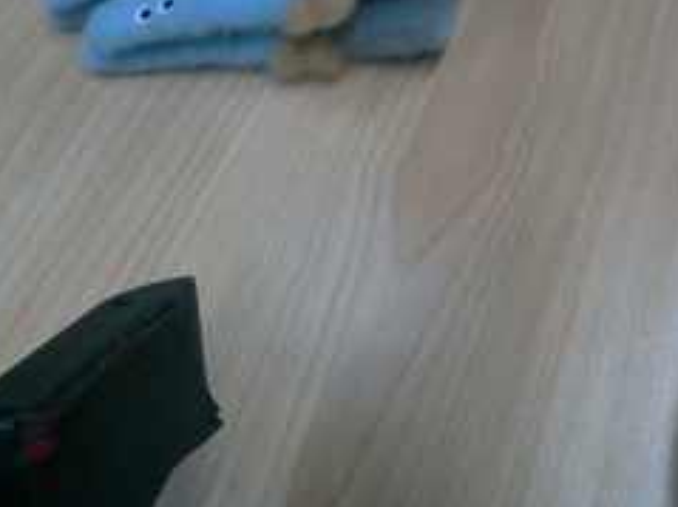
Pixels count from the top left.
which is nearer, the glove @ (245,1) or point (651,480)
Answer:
Point (651,480).
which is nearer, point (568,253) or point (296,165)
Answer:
Point (568,253).
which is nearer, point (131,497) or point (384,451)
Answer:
Point (131,497).
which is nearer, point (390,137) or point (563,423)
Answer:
Point (563,423).
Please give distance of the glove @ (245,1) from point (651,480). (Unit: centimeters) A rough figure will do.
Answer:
14 cm.
